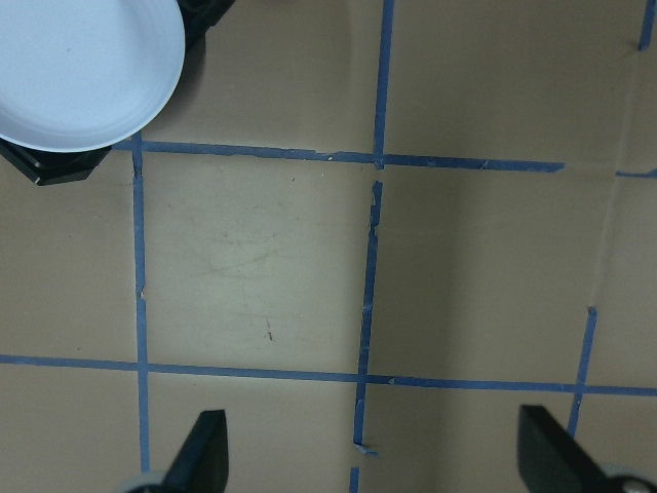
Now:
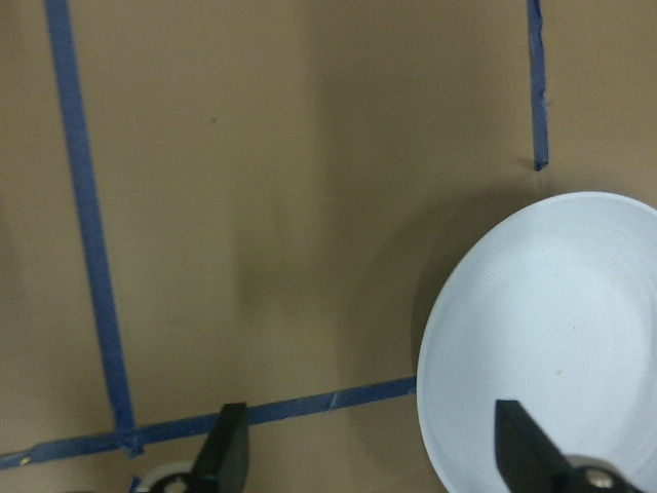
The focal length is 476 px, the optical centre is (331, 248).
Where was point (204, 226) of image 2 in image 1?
[439, 53]
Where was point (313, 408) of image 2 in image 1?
[474, 165]
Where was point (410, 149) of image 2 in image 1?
[561, 26]
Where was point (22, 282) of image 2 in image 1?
[350, 68]
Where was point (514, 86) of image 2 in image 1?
out of view
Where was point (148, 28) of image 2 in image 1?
out of view
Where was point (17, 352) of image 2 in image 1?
[341, 102]
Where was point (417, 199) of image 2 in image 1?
[558, 57]
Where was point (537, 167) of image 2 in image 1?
[639, 49]
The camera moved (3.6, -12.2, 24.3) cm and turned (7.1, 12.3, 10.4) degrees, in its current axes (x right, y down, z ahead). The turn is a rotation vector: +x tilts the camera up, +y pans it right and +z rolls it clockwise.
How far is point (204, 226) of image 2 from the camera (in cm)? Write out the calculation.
Match in image 1: (439, 53)
Lens distortion: small
With the camera's turn undone = (439, 53) rotated by (-7.1, -12.3, -10.4) degrees = (304, 115)
Shift in y = 115 - 226 = -111 px
Pixels from centre = 115 - 248 = -133 px
Depth = (focal length * move down - pixels from centre * move ahead) / shift = (476 * (-12.2) - (-133) * 24.3) / (-111) = (-5807.2 - (-3231.9)) / (-111) = -2575.3 / (-111) = 23.2 cm
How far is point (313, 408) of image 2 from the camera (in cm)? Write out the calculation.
Match in image 1: (474, 165)
Lens distortion: small
With the camera's turn undone = (474, 165) rotated by (-7.1, -12.3, -10.4) degrees = (356, 213)
Shift in y = 213 - 408 = -195 px
Pixels from centre = 213 - 248 = -35 px
Depth = (focal length * move down - pixels from centre * move ahead) / shift = (476 * (-12.2) - (-35) * 24.3) / (-195) = (-5807.2 - (-850.5)) / (-195) = -4956.7 / (-195) = 25.4 cm
